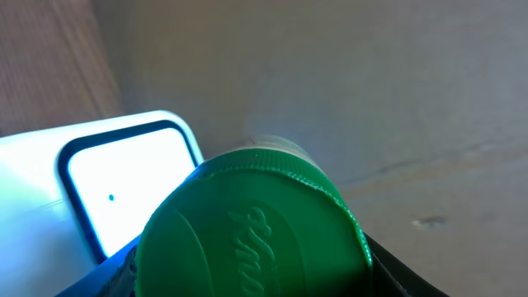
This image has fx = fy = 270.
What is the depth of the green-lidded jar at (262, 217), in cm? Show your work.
Real span ≈ 5.2 cm
Edges: (151, 217), (353, 217)
Apparent span = 353 - 151 = 202 px
Distance = focal length * real span / apparent span = 270 * 5.2 / 202 = 7.0 cm
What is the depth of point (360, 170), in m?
0.20
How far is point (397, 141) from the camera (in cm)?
19.5
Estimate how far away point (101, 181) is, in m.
0.13
